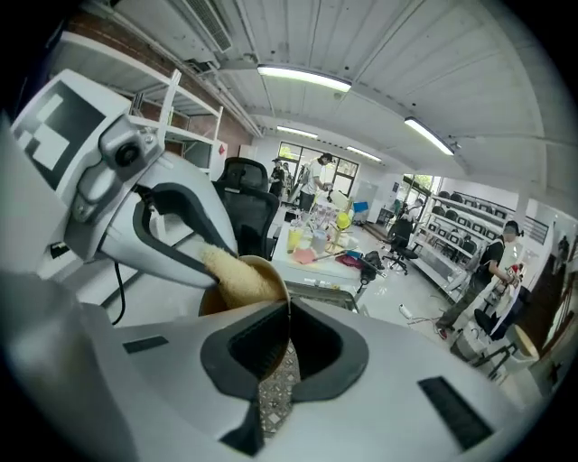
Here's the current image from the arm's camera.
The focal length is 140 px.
How much farther off is the surface at <295, 161> than the surface at <319, 271> in meters? Digits only.

3.72

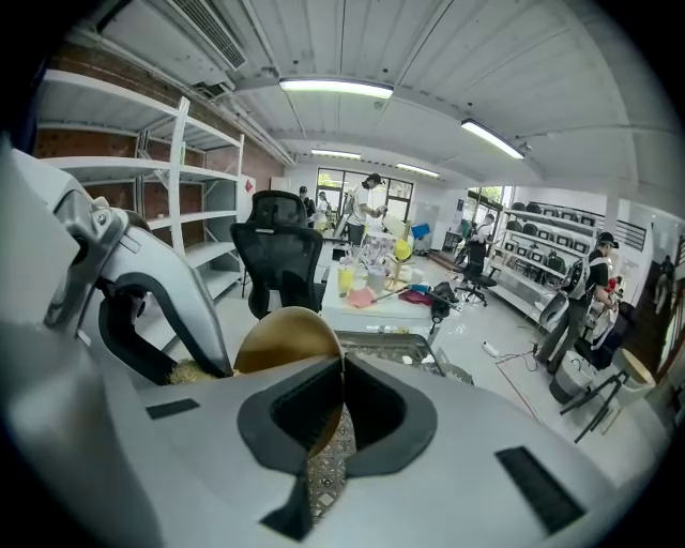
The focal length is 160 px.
How much farther off is the surface at <430, 210> than the surface at <269, 339> in meters? Digits only.

4.33

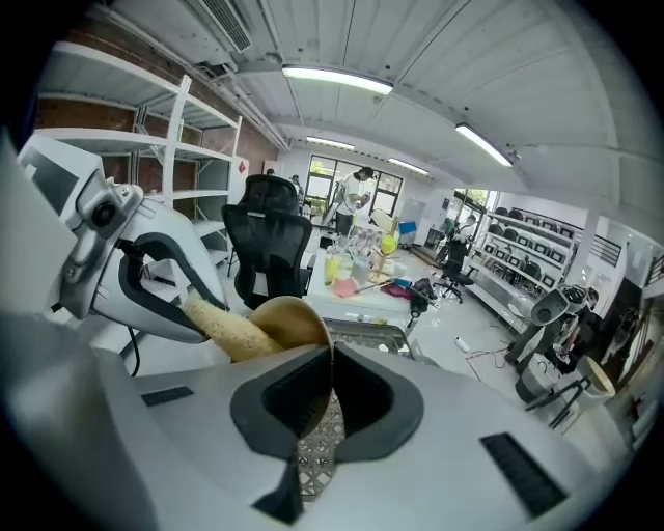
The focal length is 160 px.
How much farther off is the surface at <384, 193> than the surface at <300, 131> in meters? Digits only.

1.36

